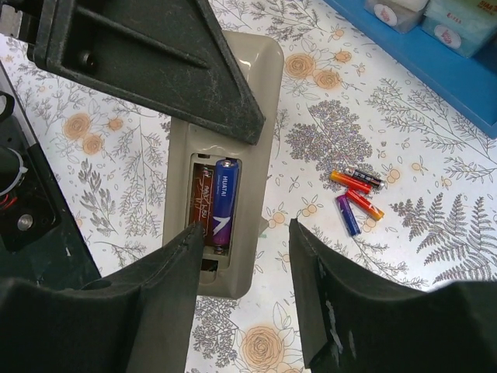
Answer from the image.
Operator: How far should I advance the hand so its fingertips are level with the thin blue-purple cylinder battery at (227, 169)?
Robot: About 16 millimeters.
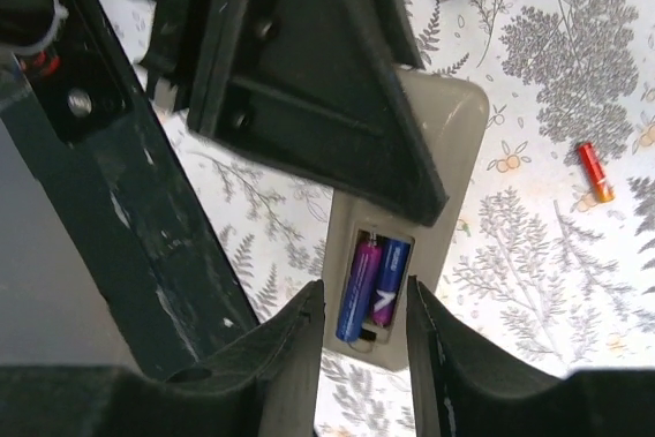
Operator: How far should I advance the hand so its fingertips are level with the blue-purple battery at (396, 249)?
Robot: About 25 millimeters.
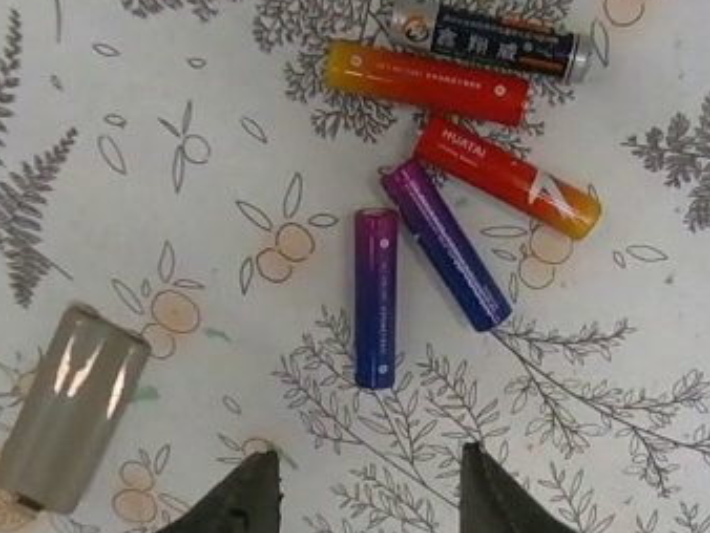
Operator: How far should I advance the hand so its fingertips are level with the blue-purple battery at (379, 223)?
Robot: About 63 millimeters.
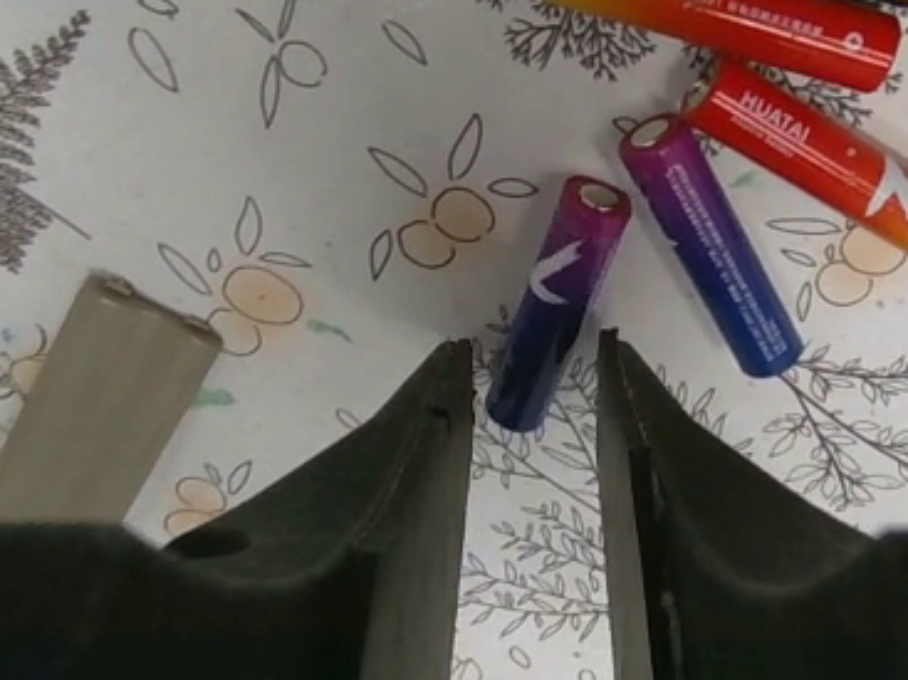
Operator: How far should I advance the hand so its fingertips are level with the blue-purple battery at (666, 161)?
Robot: About 8 millimeters.
